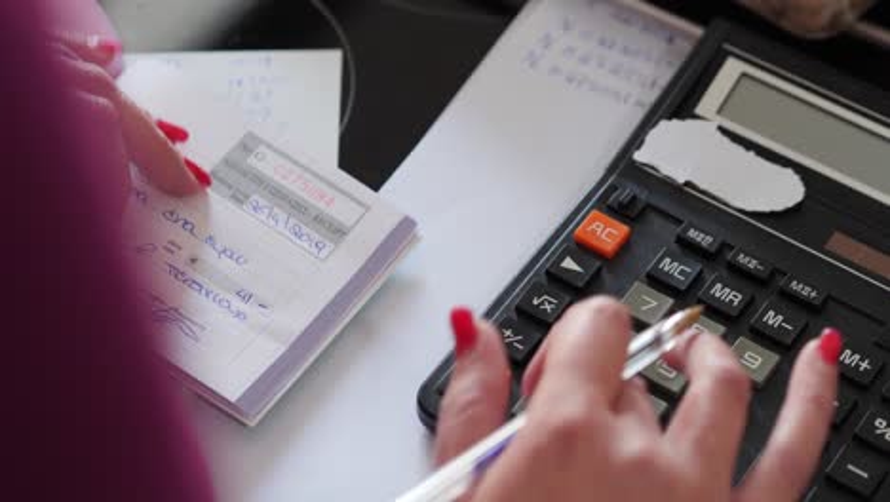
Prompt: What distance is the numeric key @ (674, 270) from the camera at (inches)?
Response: 23.2 inches

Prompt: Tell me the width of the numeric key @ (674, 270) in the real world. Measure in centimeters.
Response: 1.4 centimeters

